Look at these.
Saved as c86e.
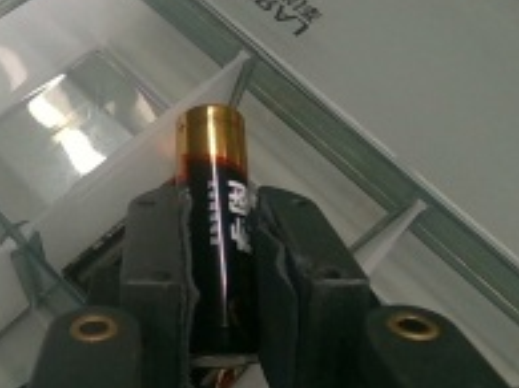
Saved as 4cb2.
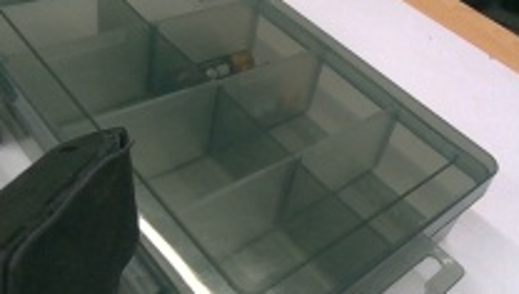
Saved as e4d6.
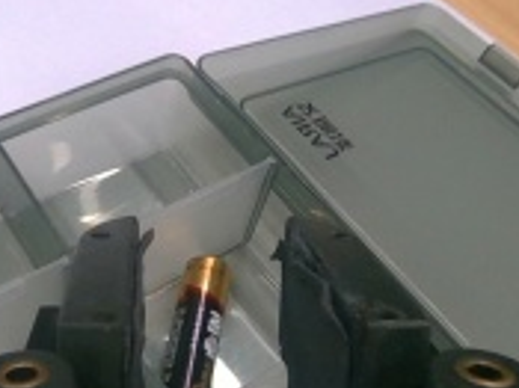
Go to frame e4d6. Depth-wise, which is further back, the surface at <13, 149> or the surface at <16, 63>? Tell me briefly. the surface at <16, 63>
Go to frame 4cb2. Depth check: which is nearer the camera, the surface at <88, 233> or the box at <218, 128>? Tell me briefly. I'd say the surface at <88, 233>.
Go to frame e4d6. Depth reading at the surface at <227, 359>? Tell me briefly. Estimated at 19 cm.
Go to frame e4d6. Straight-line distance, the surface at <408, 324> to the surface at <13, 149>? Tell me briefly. They're about 14 cm apart.
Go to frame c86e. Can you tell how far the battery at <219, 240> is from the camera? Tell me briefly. 9 cm or so.
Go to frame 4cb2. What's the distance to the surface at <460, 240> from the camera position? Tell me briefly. Depth: 24 cm.
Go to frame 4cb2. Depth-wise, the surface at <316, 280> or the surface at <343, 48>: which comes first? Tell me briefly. The surface at <316, 280> is the nearer one.
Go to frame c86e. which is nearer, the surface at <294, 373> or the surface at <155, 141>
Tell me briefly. Closer: the surface at <294, 373>
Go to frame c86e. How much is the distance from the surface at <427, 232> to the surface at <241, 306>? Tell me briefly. I'd say 5 cm.
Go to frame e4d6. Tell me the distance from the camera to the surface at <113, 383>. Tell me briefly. Close to 7 cm.
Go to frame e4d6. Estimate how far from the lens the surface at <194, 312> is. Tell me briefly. I'd estimate 18 cm.
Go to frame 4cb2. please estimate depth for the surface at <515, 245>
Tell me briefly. Approximately 24 cm.
